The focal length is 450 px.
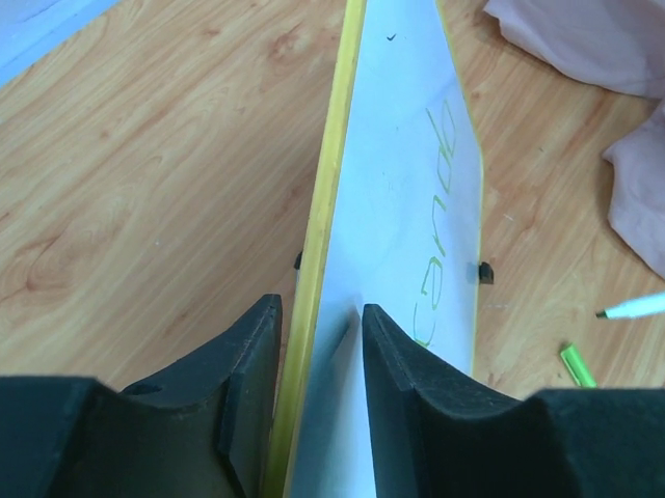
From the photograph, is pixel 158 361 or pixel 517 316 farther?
pixel 517 316

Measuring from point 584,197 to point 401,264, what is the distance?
1.147ft

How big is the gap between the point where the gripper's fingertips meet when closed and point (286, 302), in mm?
230

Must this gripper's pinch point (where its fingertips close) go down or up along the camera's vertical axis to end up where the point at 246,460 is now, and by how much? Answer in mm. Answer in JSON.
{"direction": "down", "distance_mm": 21}

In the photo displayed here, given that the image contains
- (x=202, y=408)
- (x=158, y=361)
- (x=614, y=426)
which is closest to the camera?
(x=614, y=426)

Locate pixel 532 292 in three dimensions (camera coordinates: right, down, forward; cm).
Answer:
(18.5, 4.0, 41.8)

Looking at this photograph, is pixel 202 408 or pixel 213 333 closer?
pixel 202 408

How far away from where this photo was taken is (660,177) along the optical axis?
1.475ft

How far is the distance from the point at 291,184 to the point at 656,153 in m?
0.376

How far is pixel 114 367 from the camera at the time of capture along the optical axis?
0.336 metres

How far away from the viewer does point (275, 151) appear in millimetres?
415

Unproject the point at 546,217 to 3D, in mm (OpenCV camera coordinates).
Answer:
(210, -31, 445)

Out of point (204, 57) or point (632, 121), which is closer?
point (204, 57)

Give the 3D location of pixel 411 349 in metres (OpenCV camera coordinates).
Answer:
(0.018, 0.022, 0.100)

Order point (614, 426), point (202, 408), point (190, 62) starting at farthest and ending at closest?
point (190, 62) → point (202, 408) → point (614, 426)

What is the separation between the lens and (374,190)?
0.171 m

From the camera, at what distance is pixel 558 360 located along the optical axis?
401 millimetres

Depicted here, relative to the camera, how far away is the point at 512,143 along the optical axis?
1.525 feet

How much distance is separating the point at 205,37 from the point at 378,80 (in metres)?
0.334

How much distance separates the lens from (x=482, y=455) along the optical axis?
46 millimetres

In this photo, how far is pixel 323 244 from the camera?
135mm

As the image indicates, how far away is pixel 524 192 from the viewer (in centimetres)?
44.9

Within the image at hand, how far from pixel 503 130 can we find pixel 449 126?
0.207 metres

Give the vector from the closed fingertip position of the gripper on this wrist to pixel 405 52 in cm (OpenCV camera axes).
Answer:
(3.7, -11.0, 5.7)

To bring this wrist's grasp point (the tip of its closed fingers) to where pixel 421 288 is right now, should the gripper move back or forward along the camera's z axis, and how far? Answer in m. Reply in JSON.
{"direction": "forward", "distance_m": 0.077}

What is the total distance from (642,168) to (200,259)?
44.1cm

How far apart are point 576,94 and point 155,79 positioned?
44.4 centimetres
